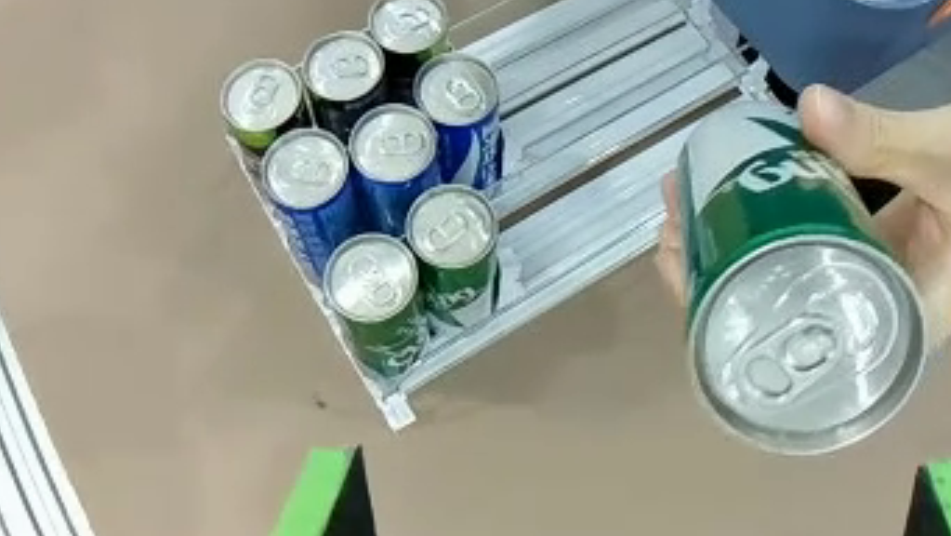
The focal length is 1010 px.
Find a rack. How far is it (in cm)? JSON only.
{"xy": [609, 54], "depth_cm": 78.1}
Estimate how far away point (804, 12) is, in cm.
44.6
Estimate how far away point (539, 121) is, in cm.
74.8
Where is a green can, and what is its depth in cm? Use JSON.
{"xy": [375, 283], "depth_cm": 54.0}
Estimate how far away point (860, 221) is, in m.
0.241
